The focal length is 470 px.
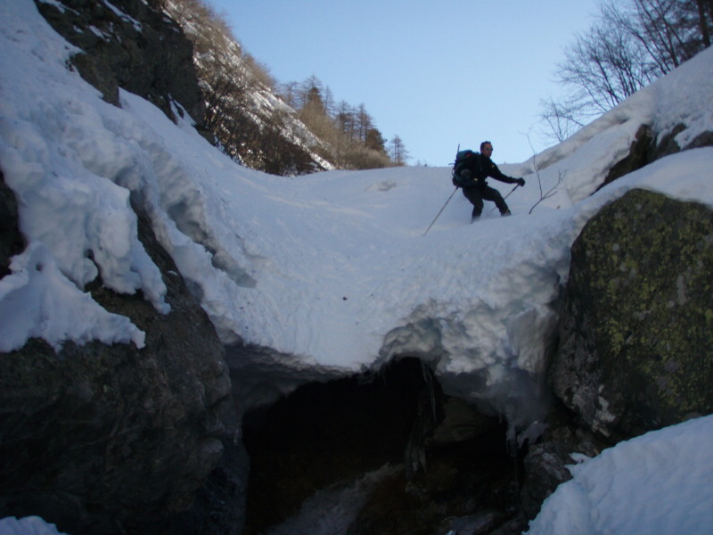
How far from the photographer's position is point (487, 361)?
18.0 ft

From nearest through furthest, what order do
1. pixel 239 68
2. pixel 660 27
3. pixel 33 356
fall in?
pixel 33 356, pixel 660 27, pixel 239 68

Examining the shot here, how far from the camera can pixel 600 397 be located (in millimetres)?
4391

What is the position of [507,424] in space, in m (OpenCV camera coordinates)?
(1.91, 1.99, 5.96)

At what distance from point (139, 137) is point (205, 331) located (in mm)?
2918

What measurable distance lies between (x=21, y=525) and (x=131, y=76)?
9.42 meters

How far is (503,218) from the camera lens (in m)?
7.65

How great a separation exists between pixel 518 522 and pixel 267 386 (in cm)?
339

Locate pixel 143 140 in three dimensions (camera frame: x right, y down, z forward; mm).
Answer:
(-2678, -1600, 5922)

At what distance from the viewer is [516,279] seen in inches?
217

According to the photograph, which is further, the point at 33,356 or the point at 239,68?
the point at 239,68

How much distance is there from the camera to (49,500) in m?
3.15

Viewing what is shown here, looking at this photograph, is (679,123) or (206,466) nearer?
(206,466)

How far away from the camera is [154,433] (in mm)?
3664

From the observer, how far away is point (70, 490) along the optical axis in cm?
324

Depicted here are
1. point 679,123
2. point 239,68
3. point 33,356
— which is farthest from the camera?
point 239,68

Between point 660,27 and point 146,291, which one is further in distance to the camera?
point 660,27

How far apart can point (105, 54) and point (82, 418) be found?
861cm

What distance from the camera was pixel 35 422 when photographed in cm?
289

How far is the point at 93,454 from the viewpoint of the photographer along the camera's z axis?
3320mm

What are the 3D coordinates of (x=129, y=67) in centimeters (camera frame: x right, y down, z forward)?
(-476, -420, 986)

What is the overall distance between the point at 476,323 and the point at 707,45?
567 inches

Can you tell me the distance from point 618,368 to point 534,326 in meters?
1.07
